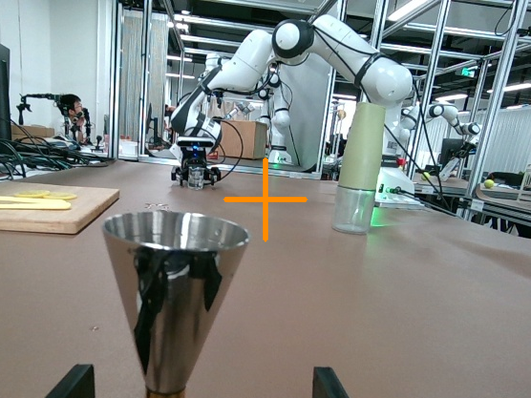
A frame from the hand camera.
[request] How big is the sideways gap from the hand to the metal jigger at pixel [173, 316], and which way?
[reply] Left by 0.006 m.
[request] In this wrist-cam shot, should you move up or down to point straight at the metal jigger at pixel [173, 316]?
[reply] Up.
